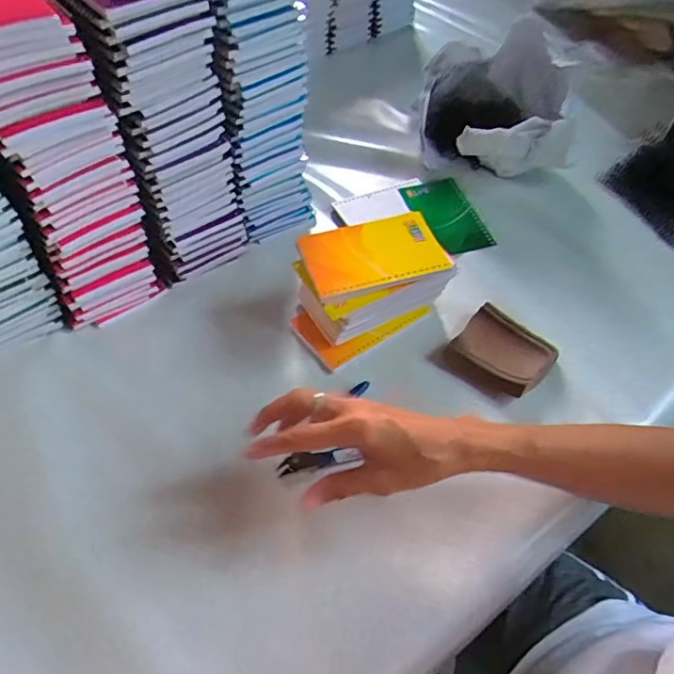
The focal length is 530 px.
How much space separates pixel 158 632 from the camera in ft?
1.25

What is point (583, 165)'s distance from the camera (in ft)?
2.35

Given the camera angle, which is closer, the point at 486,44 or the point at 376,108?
the point at 376,108

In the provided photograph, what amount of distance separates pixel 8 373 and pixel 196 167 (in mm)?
269

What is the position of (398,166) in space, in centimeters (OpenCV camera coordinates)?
(8.7, -24.1, 75.2)

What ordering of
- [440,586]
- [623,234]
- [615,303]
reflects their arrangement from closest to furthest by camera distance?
[440,586]
[615,303]
[623,234]

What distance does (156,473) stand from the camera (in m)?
0.46

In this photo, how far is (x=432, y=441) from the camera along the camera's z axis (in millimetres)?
370

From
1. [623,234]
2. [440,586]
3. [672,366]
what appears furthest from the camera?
[623,234]

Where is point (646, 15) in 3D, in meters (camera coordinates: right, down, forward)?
(0.534, -0.555, 0.919)

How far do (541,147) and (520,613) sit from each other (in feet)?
1.78

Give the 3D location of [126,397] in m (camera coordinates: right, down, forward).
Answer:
(-0.199, 0.057, 0.504)

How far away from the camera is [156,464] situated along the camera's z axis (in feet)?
1.52

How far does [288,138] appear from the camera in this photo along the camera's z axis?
589 millimetres

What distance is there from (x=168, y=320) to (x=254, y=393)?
13.1 cm

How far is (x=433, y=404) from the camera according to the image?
20.52 inches

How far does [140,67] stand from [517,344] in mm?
420

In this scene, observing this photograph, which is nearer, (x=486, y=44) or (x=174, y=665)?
(x=174, y=665)

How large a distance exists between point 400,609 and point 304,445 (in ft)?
0.49

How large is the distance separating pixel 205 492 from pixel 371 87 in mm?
923

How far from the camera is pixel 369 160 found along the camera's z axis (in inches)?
29.79

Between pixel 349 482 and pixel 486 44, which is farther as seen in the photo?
pixel 486 44

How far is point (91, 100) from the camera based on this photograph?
1.371 ft
